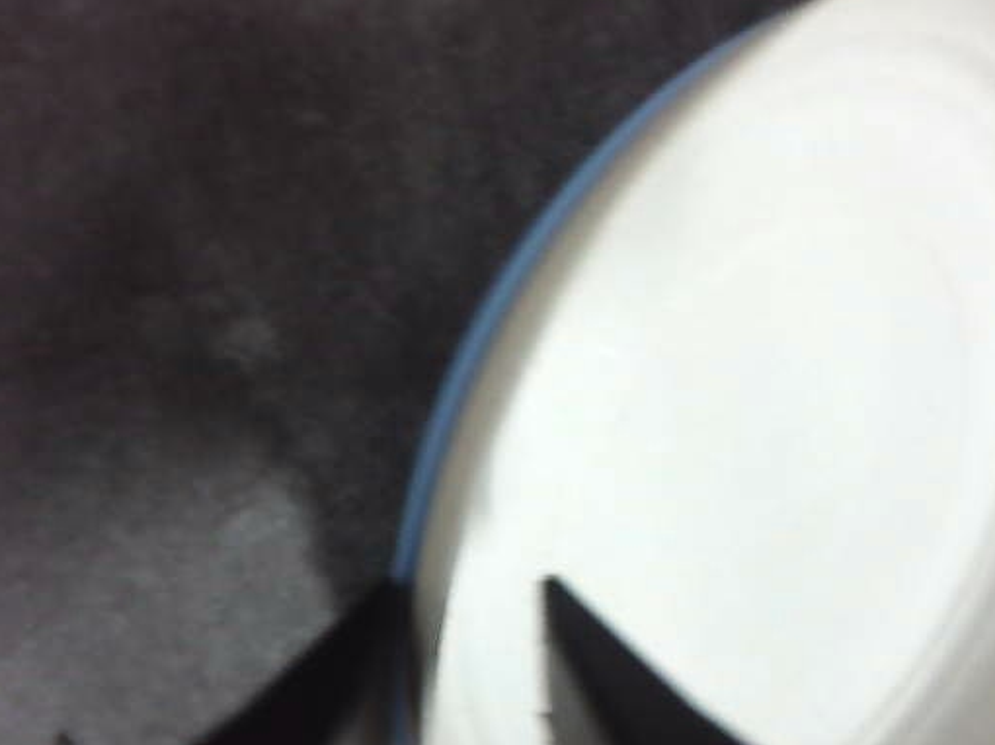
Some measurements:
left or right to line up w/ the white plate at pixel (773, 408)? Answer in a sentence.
With respect to the fingers, the white plate at pixel (773, 408) is located on the right.
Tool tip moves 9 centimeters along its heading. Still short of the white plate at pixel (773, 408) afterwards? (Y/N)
N
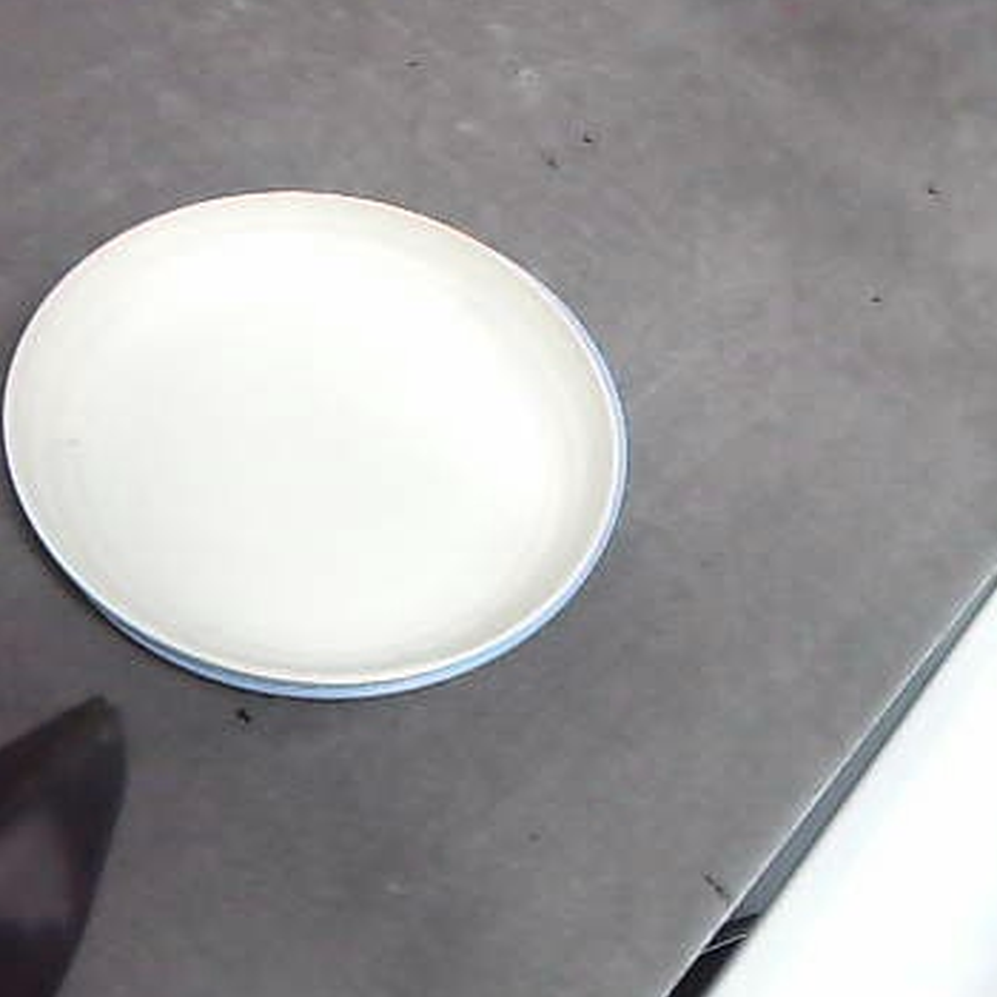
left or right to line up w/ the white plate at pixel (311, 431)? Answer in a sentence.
With respect to the fingers, the white plate at pixel (311, 431) is located on the left.
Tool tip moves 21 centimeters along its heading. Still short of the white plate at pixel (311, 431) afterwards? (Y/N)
Y
